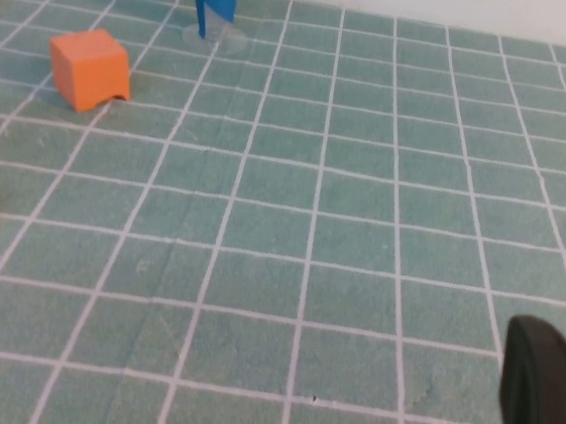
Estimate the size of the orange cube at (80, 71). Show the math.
Real span: about 4.1 cm
Edge pixels: (53, 76), (127, 64)
Span in pixels = sqrt((127 - 53)^2 + (76 - 64)^2) = 75 px
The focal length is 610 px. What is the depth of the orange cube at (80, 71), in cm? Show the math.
Distance = focal length * real span / span in pixels = 610 * 4.1 / 75 = 33.3 cm
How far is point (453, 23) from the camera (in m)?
0.48
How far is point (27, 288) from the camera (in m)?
0.25
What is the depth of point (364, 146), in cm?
35.1
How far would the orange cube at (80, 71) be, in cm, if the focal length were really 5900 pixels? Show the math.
Distance = focal length * real span / span in pixels = 5900 * 4.1 / 75 = 322.5 cm
